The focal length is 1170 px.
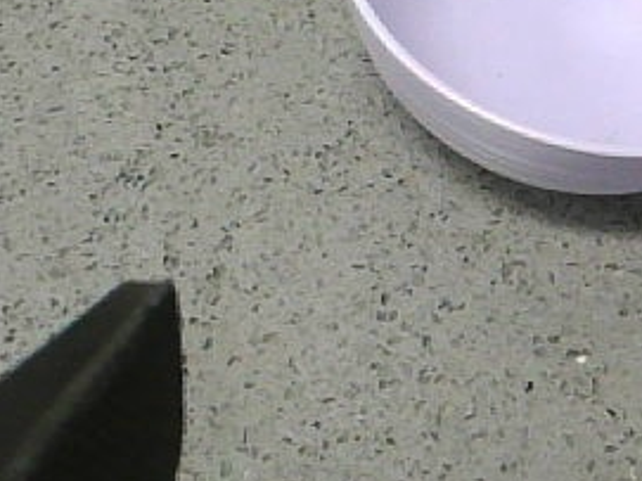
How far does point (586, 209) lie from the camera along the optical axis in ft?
1.027

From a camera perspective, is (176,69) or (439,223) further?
(176,69)

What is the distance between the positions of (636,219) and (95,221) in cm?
14.1

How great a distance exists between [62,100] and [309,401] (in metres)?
0.108

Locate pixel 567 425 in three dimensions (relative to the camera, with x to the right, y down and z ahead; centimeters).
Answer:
(5.9, 4.5, 28.5)

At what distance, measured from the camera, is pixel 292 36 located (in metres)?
0.339

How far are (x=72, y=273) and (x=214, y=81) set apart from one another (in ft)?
0.217

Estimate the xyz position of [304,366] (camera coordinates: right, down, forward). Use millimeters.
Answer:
(-3, 30, 291)

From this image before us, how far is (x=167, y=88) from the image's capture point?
0.330m

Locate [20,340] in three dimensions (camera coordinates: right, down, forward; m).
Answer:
(-0.069, 0.022, 0.294)

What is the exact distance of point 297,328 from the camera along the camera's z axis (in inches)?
11.64

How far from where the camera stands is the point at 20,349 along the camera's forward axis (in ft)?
0.961

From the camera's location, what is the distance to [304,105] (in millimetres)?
327

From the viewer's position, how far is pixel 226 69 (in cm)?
33.3

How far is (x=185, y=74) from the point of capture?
1.089 ft

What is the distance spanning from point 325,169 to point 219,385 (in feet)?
0.212

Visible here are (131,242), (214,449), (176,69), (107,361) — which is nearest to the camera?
(107,361)

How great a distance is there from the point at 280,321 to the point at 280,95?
0.068 m

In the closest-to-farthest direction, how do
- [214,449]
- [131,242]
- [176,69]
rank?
[214,449] < [131,242] < [176,69]

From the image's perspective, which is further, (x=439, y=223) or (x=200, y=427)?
(x=439, y=223)

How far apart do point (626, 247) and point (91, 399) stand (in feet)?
0.767

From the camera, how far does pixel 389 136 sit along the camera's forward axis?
0.323 meters

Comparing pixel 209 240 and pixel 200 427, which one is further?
pixel 209 240
